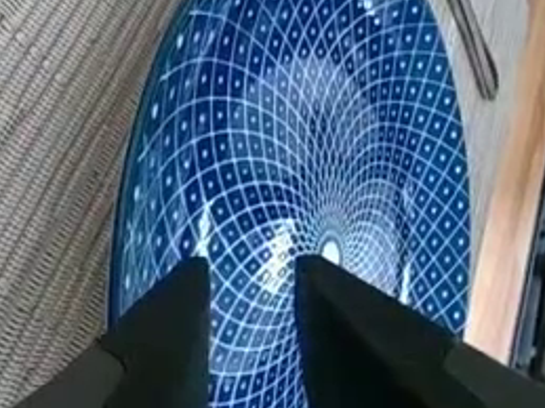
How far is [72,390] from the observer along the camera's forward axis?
2.41 inches

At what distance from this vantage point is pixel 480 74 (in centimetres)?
39.4

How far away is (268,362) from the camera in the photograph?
20.2cm

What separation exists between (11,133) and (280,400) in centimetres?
11.6

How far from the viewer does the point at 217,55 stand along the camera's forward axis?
0.176m

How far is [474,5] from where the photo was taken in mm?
388

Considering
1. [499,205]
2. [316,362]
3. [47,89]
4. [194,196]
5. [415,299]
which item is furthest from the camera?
[499,205]

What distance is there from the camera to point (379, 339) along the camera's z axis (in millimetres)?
76

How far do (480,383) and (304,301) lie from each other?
0.101ft

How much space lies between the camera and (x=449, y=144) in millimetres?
298

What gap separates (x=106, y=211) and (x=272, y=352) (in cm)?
7.1

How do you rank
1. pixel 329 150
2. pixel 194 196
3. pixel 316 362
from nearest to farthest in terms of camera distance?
pixel 316 362, pixel 194 196, pixel 329 150

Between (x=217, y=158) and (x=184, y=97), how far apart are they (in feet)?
0.077

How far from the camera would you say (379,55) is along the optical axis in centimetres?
25.7

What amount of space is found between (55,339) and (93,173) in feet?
0.129

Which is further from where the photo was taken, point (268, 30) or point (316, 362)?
point (268, 30)

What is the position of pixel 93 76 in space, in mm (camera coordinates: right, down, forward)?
(-43, -31, 159)

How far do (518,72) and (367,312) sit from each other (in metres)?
0.424

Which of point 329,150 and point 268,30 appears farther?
point 329,150

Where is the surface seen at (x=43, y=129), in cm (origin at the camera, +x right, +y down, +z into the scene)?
(-5.1, -1.7, 14.6)

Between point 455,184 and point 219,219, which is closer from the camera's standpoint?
point 219,219

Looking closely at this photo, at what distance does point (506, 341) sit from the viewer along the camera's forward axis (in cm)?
45.3

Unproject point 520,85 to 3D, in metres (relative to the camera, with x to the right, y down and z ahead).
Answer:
(0.164, -0.080, 0.473)
